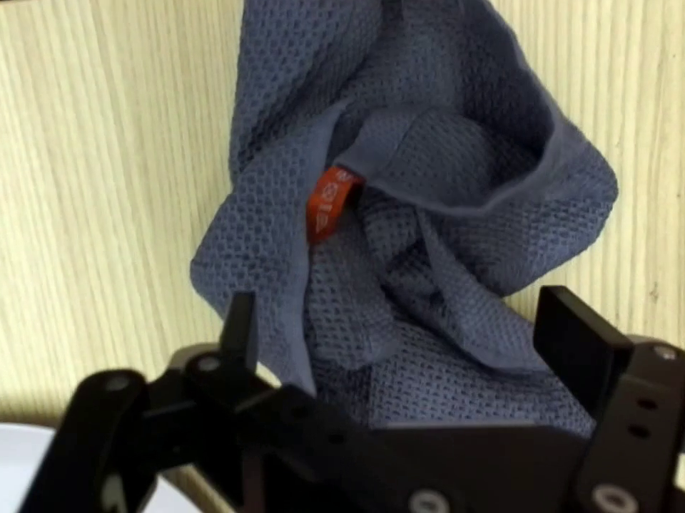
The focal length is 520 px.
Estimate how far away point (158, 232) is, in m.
0.263
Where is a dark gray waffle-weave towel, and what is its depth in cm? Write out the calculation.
Position in the image: (390, 90)
Edge pixels: (233, 190), (599, 232)
Size in the image = √((599 − 233)² + (232 − 190)²) = 368 px
Real size ≈ 15.9 cm
Depth = focal length × real size ÷ size in the image = 520 × 15.9 ÷ 368 = 22.5 cm
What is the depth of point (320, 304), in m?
0.228
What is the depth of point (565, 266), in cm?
25.6
